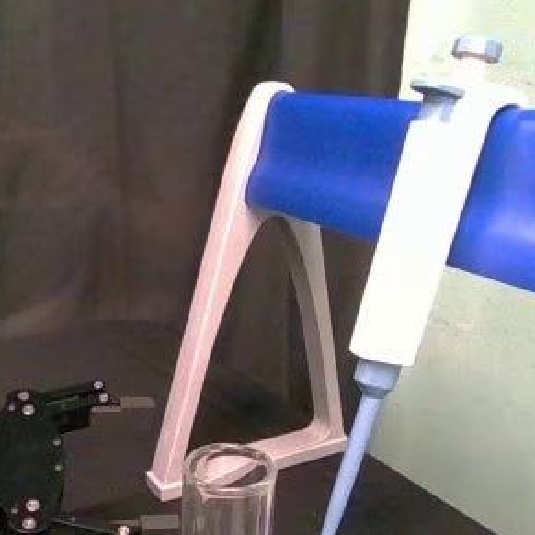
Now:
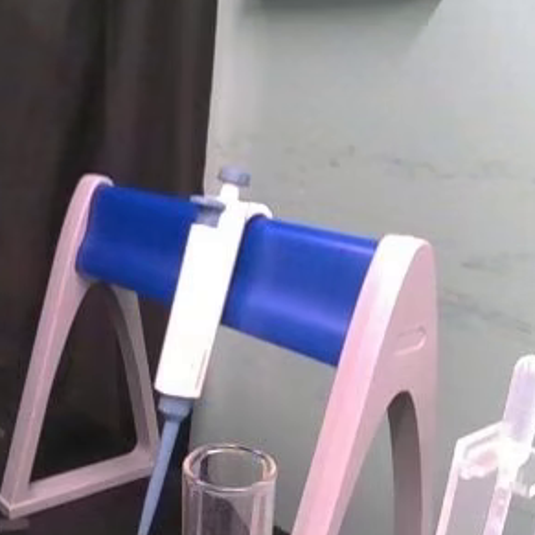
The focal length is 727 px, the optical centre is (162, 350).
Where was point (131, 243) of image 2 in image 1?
[318, 161]
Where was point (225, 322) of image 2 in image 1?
[452, 261]
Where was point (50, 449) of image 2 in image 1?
[210, 421]
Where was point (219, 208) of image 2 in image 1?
[455, 95]
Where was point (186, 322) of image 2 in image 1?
[398, 259]
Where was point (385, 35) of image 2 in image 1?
out of view
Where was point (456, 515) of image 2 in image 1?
out of view
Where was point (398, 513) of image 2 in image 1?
out of view
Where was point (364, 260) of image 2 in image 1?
out of view
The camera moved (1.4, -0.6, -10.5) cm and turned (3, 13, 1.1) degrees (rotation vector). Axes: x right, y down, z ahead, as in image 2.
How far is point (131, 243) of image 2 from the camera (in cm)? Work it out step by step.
In image 1: (318, 161)
Lens distortion: small
With the camera's turn undone = (318, 161) rotated by (-3, -13, -1.1) degrees = (147, 204)
Parallax in y = 204 - 243 = -39 px
Pixels from centre = 204 - 350 = -146 px
Depth = (focal length * move down - pixels from centre * move ahead) / parallax = (727 * (-0.6) - (-146) * (-10.5)) / (-39) = (-436.2 - 1533) / (-39) = -1969.2 / (-39) = 50.5 cm
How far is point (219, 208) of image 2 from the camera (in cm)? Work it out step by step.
In image 1: (455, 95)
Lens distortion: small
With the camera's turn undone = (455, 95) rotated by (-3, -13, -1.1) degrees = (269, 147)
Parallax in y = 147 - 208 = -61 px
Pixels from centre = 147 - 350 = -203 px
Depth = (focal length * move down - pixels from centre * move ahead) / parallax = (727 * (-0.6) - (-203) * (-10.5)) / (-61) = (-436.2 - 2131.5) / (-61) = -2567.7 / (-61) = 42.1 cm
